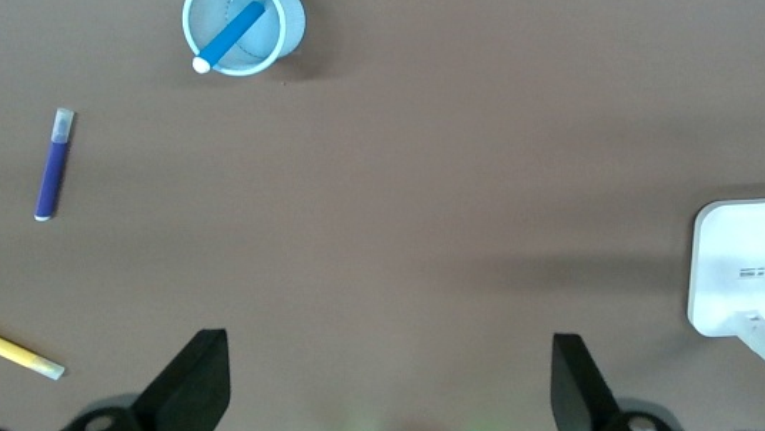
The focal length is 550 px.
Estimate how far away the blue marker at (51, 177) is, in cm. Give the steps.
True size ≈ 13.0 cm
Edges: (42, 220), (66, 109)
Size in the image = √((66 - 42)² + (220 - 109)²) = 114 px
Depth = focal length · true size / size in the image = 550 · 13.0 / 114 = 62.7 cm
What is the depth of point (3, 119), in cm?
59.2
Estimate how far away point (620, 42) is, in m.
0.581
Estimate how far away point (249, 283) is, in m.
0.644
